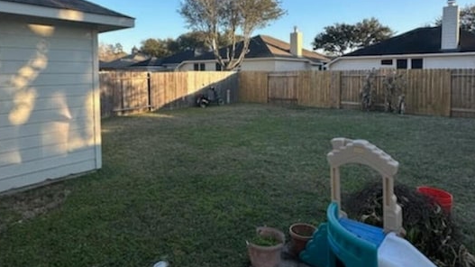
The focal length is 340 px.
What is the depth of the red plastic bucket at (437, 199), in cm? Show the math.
Endpoints: (417, 187), (451, 211)
True span ≈ 33.7 cm
Span in the image = √((451 - 417)² + (211 - 187)²) = 42 px
Depth = focal length · true span / span in the image = 340 · 33.7 / 42 = 272.8 cm
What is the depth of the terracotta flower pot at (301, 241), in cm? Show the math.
Endpoints: (297, 222), (297, 256)
True span ≈ 26.2 cm
Span in the image = 256 - 222 = 34 px
Depth = focal length · true span / span in the image = 340 · 26.2 / 34 = 262.0 cm
